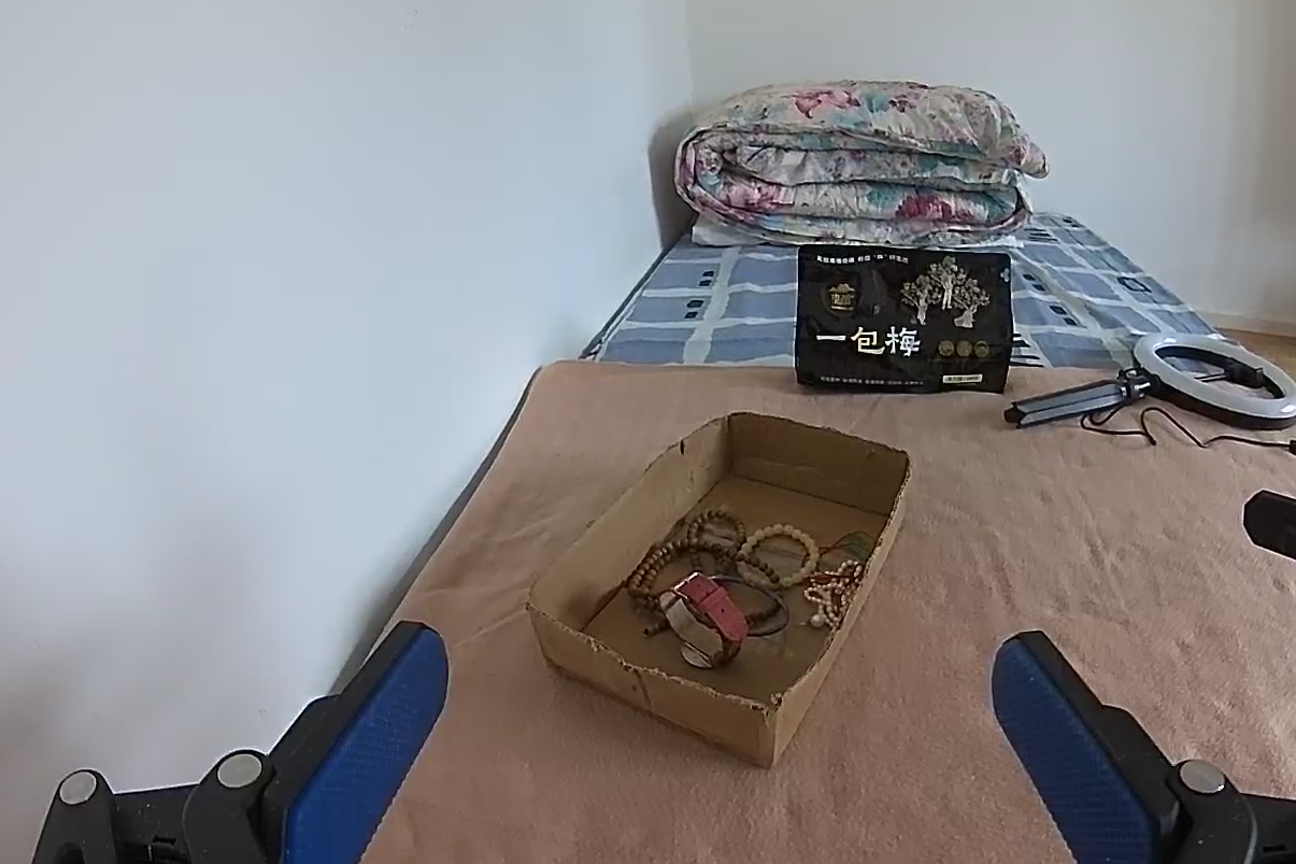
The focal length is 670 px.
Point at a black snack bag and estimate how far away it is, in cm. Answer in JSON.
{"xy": [902, 320], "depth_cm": 67.0}
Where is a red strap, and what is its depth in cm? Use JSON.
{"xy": [709, 610], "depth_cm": 36.7}
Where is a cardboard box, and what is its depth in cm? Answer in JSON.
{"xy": [669, 691], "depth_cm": 33.0}
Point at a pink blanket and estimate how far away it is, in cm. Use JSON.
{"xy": [820, 841], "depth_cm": 29.6}
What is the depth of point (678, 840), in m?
0.302
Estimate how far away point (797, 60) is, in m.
1.506
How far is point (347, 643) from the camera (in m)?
0.419
